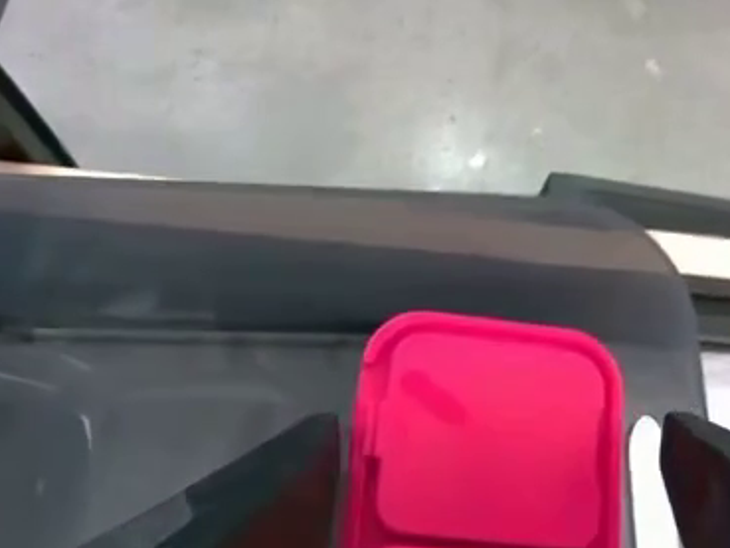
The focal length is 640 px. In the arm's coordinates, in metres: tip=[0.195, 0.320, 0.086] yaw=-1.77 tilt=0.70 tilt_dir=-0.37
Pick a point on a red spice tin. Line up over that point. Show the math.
Red spice tin: at (481, 489)
Spot straight below the gripper: (503, 439)
Offset right in the picture ≈ -0.005 m
Offset up in the picture ≈ -0.009 m
Picture right, in the arm's axes = (cos(yaw), sin(yaw)) = (cos(-1.77), sin(-1.77)) = (-0.198, -0.980)
Picture up, in the arm's axes = (-sin(yaw), cos(yaw)) = (0.980, -0.198)
Move = offset right × picture right + offset up × picture up = -0.005 × (-0.198, -0.980) + (-0.009) × (0.980, -0.198) = (-0.008, 0.007) m
Goal = tip + move = (0.195, 0.320) + (-0.008, 0.007) = (0.187, 0.327) m
Length of the move = √((-0.008)² + 0.007²) = 0.011 m
Lined up to begin with (within 0.02 m)? 0.011 < 0.02, so yes
